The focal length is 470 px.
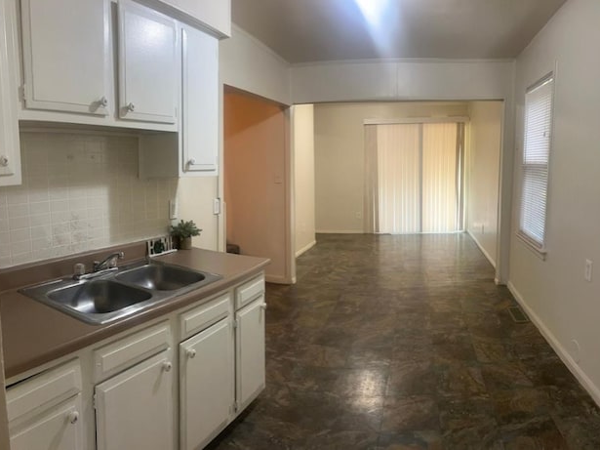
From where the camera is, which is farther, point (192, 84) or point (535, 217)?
point (535, 217)

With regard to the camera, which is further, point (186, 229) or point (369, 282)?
point (369, 282)

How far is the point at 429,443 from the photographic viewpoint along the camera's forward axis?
2.37 m

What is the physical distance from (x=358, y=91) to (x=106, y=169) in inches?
128

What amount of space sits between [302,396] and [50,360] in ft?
5.77

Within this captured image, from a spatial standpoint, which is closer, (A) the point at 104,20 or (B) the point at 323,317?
(A) the point at 104,20

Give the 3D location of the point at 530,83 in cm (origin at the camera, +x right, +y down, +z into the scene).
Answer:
(213, -131, 435)

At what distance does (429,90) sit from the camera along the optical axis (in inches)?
197

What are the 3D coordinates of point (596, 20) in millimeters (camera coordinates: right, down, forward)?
(1755, -1212, 2792)

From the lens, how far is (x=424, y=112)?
8872 millimetres

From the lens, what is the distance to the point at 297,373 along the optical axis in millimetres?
3178

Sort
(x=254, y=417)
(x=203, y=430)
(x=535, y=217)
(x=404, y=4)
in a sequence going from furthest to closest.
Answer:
(x=535, y=217) → (x=404, y=4) → (x=254, y=417) → (x=203, y=430)

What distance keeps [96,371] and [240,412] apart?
1.08 m

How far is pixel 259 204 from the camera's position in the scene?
5.43m

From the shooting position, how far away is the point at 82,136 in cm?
229

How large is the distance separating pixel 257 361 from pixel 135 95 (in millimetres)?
1516

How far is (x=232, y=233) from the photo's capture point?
5.64 metres

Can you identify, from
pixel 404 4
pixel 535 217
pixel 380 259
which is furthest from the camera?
pixel 380 259

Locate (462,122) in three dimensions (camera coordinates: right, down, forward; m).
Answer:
(3.04, -1.91, 8.79)

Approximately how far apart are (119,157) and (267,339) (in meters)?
1.92

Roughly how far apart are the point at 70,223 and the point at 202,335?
84 centimetres

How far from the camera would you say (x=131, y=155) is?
259 cm

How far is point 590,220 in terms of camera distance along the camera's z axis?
285 cm
